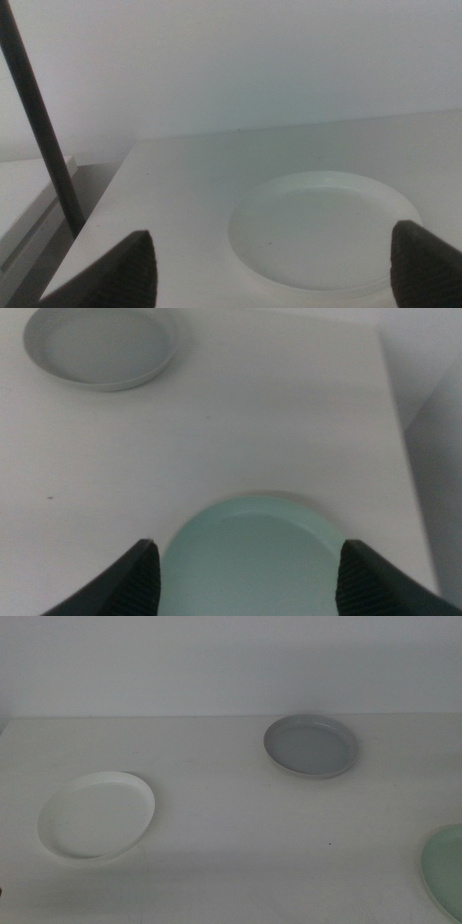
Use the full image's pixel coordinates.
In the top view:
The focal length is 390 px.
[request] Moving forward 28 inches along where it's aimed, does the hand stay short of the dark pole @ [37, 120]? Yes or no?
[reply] no
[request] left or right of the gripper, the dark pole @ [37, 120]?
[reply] I'm going with left.
